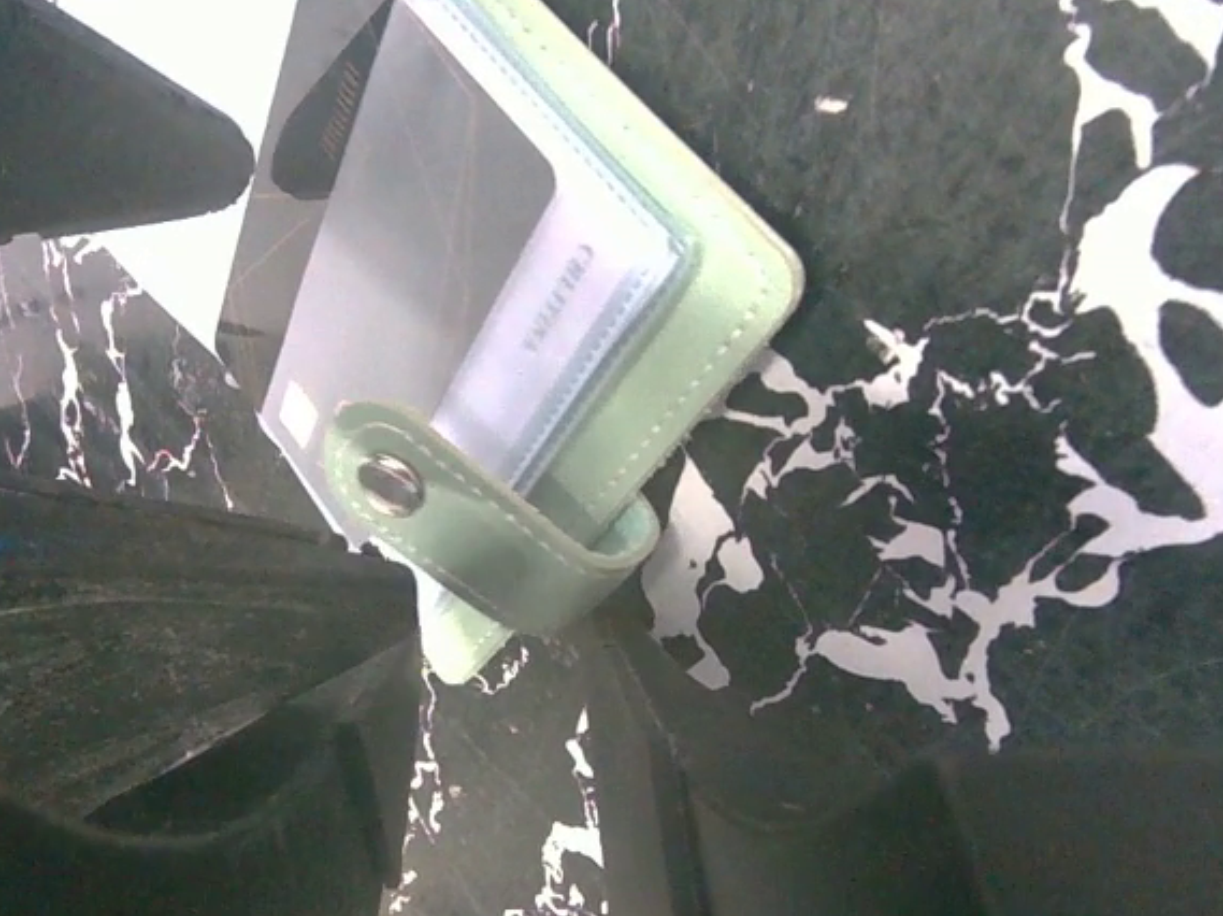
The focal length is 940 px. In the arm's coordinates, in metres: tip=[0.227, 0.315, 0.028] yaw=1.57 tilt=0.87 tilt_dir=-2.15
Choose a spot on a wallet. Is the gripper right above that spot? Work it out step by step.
Wallet: at (516, 287)
Going straight down, the gripper lands at: (561, 593)
Gap right in the picture ≈ 0.004 m
Gap up in the picture ≈ 0.055 m
Picture right, in the arm's axes = (cos(yaw), sin(yaw)) = (cos(1.57), sin(1.57)) = (0.001, 1.000)
Picture up, in the arm's axes = (-sin(yaw), cos(yaw)) = (-1.000, 0.001)
Move = gap right * picture right + gap up * picture up = 0.004 * (0.001, 1.000) + 0.055 * (-1.000, 0.001) = (-0.055, 0.004) m
Target = tip + move = (0.227, 0.315) + (-0.055, 0.004) = (0.172, 0.319) m
Length of the move = sqrt((-0.055)^2 + 0.004^2) = 0.055 m
Lined up (within 0.02 m)? 0.055 >= 0.02, so no
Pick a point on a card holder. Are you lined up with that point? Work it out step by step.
Card holder: at (529, 551)
Going straight down, the gripper lands at: (561, 593)
Gap right in the picture ≈ 0.015 m, ignoring height (the point only appears left of the landing spot because of the viewpoint)
Gap up in the picture ≈ 0.022 m
Picture right, in the arm's axes = (cos(yaw), sin(yaw)) = (cos(1.57), sin(1.57)) = (0.001, 1.000)
Picture up, in the arm's axes = (-sin(yaw), cos(yaw)) = (-1.000, 0.001)
Move = gap right * picture right + gap up * picture up = 0.015 * (0.001, 1.000) + 0.022 * (-1.000, 0.001) = (-0.022, 0.015) m
Target = tip + move = (0.227, 0.315) + (-0.022, 0.015) = (0.205, 0.330) m
Length of the move = sqrt((-0.022)^2 + 0.015^2) = 0.027 m
Lined up (within 0.02 m)? 0.027 >= 0.02, so no
